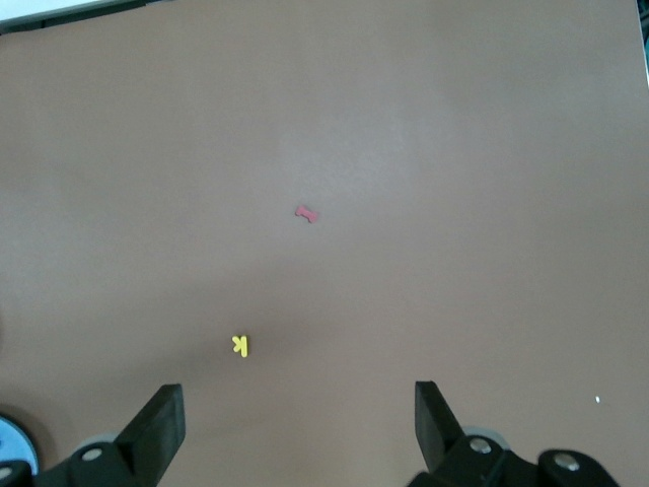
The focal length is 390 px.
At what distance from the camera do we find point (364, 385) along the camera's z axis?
652mm

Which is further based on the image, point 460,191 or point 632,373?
point 632,373

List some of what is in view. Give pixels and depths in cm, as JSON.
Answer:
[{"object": "red letter", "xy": [305, 214], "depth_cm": 62.5}]

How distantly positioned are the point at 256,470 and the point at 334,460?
13.1 cm

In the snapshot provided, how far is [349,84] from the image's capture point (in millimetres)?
613

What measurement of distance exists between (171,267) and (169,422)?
0.520 meters

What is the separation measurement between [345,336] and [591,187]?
0.482m

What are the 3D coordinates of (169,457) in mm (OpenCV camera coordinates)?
(-55, 74, 135)

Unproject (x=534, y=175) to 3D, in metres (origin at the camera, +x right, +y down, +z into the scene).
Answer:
(0.344, -0.116, 0.644)

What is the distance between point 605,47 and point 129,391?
95.4 centimetres

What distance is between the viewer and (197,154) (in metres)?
0.607

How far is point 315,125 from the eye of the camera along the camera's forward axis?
0.615m

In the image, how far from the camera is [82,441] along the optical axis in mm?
626

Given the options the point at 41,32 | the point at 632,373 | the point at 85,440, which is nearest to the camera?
the point at 41,32

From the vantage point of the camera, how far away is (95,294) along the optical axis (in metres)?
0.612

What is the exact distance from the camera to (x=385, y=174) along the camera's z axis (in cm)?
62.7

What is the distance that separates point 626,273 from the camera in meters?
0.669
